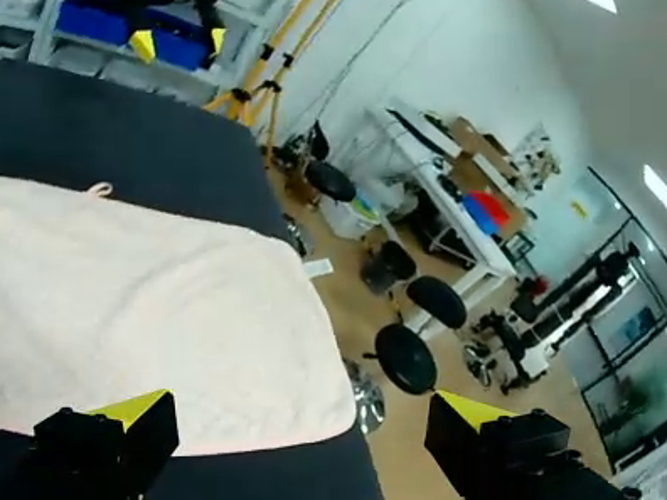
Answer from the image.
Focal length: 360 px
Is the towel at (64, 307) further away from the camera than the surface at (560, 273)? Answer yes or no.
no
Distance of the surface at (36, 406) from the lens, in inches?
The surface at (36, 406) lies at roughly 7.8 in from the camera.
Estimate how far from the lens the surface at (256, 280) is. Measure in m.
In this image, the depth of the surface at (256, 280) is roughly 0.490 m.
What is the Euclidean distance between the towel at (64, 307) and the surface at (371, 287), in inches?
The towel at (64, 307) and the surface at (371, 287) are 69.5 in apart.
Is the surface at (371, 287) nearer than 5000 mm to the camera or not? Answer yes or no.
yes
